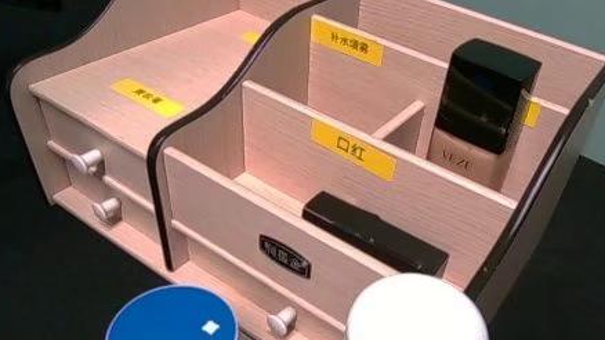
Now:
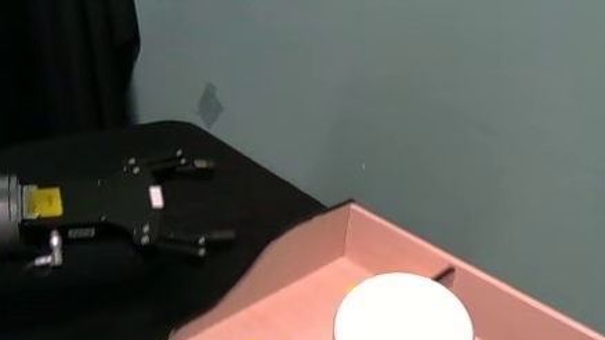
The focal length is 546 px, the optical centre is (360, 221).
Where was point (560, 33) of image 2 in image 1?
out of view
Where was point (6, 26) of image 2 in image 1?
out of view
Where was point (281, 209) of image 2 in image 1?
hidden
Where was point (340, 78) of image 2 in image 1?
out of view
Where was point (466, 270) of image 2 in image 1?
out of view
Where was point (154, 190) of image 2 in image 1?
out of view
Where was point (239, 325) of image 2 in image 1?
[110, 65]
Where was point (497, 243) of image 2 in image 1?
hidden
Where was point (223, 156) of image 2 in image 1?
out of view
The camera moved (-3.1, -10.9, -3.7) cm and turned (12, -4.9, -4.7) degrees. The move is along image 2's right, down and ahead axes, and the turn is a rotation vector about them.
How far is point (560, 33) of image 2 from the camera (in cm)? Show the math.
Match in image 1: out of view, so can't triangulate
Estimated depth ≈ 46.3 cm
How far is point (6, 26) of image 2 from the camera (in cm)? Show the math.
Match in image 1: out of view, so can't triangulate
Estimated depth ≈ 88.6 cm
